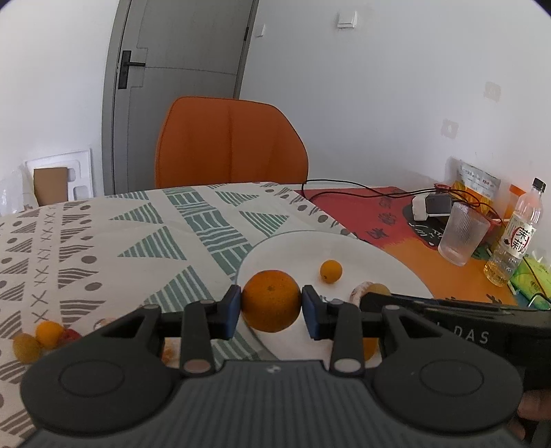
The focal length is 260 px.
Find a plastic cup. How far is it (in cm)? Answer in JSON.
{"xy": [467, 226], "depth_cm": 36.2}
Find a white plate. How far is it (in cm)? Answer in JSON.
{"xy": [299, 254], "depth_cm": 28.2}
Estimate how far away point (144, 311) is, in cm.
8.7
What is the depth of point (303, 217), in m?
0.408
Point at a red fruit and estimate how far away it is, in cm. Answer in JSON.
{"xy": [69, 335], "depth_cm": 13.6}
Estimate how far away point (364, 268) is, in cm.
28.7
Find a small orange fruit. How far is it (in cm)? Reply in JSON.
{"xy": [270, 297], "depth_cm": 12.7}
